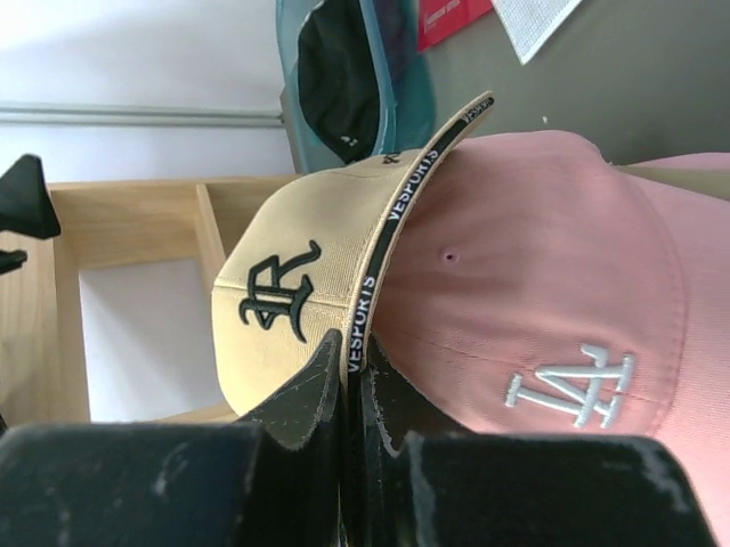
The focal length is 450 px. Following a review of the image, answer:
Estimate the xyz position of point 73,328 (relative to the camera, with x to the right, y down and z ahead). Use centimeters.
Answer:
(-42.4, 7.5, 64.3)

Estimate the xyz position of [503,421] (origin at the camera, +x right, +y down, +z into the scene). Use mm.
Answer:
(53, 55, 169)

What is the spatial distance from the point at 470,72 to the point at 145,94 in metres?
0.662

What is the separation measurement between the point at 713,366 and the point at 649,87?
23.0 centimetres

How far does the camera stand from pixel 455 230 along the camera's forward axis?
0.602 ft

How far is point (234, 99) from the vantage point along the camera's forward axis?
0.918 meters

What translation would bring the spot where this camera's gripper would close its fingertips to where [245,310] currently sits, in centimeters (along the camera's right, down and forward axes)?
(-4.4, -0.7, 2.8)

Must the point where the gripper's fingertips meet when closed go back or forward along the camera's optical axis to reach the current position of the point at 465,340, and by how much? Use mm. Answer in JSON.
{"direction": "forward", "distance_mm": 23}

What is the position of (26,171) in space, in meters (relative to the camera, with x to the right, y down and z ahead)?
(-0.294, -0.092, 0.384)

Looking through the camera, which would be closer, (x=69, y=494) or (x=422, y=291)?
(x=69, y=494)

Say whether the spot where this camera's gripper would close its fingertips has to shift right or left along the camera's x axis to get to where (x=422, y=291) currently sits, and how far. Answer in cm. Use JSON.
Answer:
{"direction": "right", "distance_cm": 2.6}

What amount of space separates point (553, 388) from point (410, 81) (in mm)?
439

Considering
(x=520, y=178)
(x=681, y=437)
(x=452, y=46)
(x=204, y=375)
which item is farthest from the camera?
(x=204, y=375)

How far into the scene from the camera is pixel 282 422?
75 millimetres

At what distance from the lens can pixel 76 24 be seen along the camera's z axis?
654 mm

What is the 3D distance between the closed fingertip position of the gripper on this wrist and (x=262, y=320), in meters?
0.043

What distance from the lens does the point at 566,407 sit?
0.165m

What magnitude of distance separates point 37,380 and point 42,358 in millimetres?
27

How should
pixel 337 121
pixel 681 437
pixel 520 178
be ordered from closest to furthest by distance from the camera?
pixel 681 437 < pixel 520 178 < pixel 337 121

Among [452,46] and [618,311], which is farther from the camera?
[452,46]

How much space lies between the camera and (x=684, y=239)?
17.6 centimetres

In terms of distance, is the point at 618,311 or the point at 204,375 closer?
the point at 618,311

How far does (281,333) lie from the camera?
169 millimetres

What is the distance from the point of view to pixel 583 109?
34.7 centimetres

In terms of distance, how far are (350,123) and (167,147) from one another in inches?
19.85

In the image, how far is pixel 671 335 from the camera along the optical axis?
162mm

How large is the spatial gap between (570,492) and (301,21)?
771 mm
